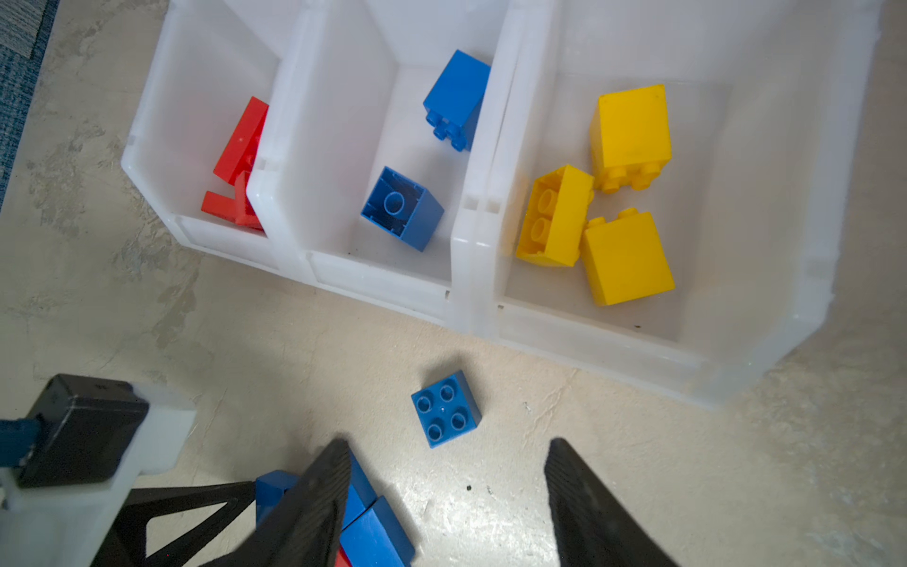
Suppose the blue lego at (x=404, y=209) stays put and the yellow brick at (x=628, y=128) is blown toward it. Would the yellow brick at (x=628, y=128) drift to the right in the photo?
No
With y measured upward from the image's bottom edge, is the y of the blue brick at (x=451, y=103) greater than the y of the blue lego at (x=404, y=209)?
Yes
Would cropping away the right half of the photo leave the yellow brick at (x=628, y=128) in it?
No
